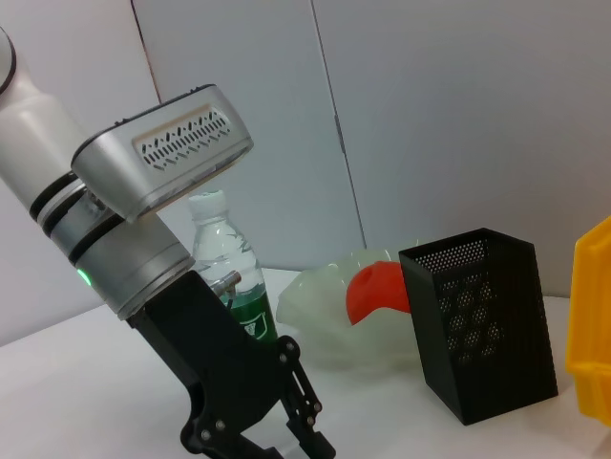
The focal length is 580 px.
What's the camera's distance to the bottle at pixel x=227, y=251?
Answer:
0.492 meters
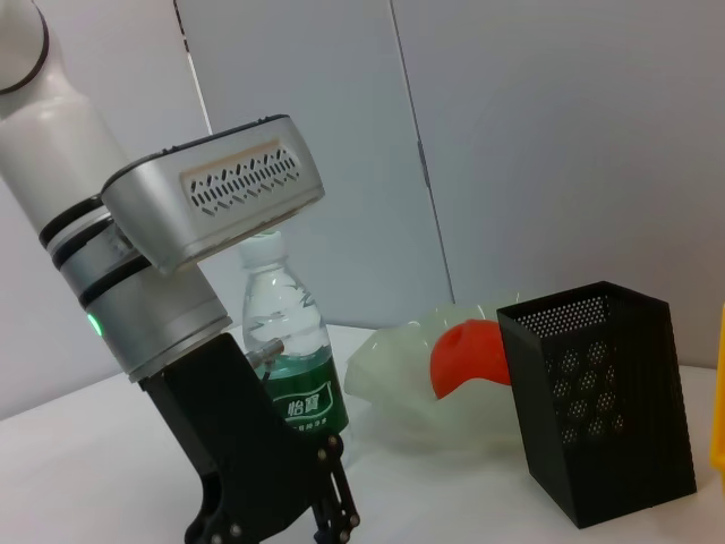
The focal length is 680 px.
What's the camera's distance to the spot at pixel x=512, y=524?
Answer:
0.388 meters
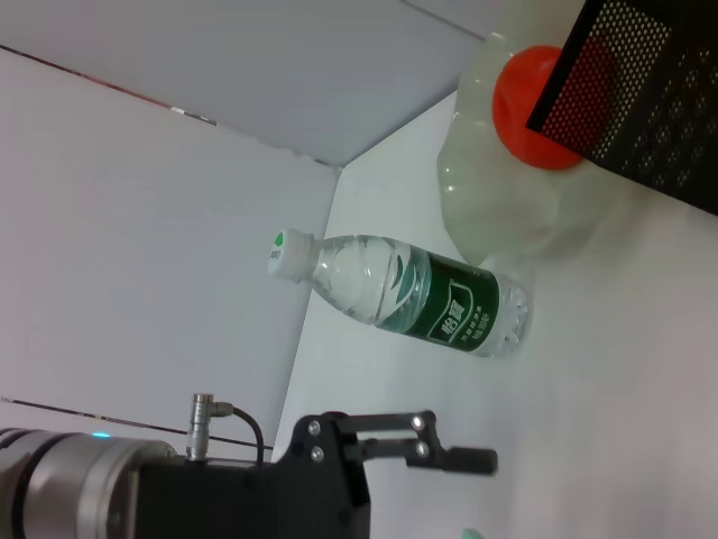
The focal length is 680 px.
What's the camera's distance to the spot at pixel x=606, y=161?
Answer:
0.266 meters
